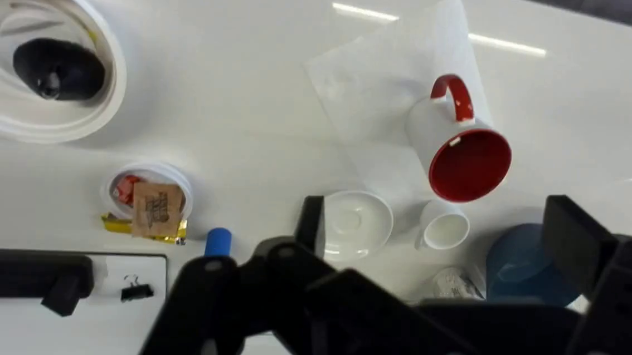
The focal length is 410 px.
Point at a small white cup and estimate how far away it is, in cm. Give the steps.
Pixel: (444, 223)
Opposite edges: (419, 222), (469, 231)
Size in pixels = sqrt((469 - 419)^2 + (231 - 222)^2) = 51 px
Physical size: about 6.8 cm
Distance = focal length * physical size / size in pixels = 410 * 6.8 / 51 = 54.7 cm
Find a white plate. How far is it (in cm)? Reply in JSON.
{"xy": [358, 212], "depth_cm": 53.6}
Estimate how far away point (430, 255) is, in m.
0.61
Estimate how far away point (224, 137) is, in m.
0.46
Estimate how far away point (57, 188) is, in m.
0.45
